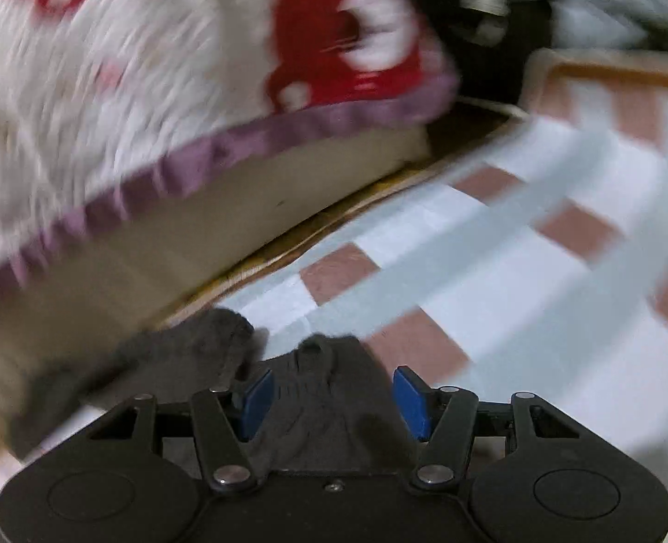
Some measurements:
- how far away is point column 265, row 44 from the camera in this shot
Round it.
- About 30 cm.
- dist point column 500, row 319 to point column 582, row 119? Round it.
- About 29 cm.
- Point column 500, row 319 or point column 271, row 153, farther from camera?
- Point column 271, row 153.
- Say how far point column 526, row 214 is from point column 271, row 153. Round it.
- About 26 cm.
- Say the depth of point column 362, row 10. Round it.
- About 29 cm.
